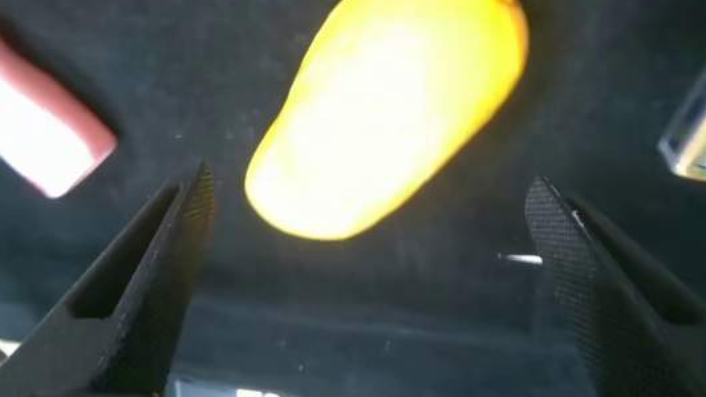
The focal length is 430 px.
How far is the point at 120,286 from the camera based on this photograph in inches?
3.34

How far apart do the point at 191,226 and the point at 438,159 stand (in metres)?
0.074

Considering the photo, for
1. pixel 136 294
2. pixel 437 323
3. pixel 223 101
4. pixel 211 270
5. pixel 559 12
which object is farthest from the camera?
pixel 211 270

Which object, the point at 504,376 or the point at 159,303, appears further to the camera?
the point at 504,376

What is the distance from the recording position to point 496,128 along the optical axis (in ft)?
0.545

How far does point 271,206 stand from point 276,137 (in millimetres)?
34

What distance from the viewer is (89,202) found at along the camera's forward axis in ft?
0.883

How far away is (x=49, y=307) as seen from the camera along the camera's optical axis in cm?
38.1

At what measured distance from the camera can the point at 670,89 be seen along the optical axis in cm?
14.2

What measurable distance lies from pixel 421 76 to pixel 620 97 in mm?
78

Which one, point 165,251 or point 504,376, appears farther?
point 504,376

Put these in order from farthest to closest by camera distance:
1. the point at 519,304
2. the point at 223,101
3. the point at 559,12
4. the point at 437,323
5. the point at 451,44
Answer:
the point at 437,323, the point at 519,304, the point at 223,101, the point at 559,12, the point at 451,44

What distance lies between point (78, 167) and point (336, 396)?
246mm

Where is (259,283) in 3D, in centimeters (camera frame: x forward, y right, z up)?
(27.3, -6.0, -5.4)

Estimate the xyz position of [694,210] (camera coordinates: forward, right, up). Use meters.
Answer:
(0.165, 0.129, -0.005)

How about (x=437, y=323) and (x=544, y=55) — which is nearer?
(x=544, y=55)

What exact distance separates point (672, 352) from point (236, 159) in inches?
7.25

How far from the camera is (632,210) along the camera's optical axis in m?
0.172

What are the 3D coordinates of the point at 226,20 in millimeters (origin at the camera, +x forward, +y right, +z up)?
(169, -50, 70)

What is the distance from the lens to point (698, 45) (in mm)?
133

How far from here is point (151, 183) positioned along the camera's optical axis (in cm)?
24.1

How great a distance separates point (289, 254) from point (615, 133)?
0.167 m

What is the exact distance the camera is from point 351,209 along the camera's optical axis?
15.5 cm
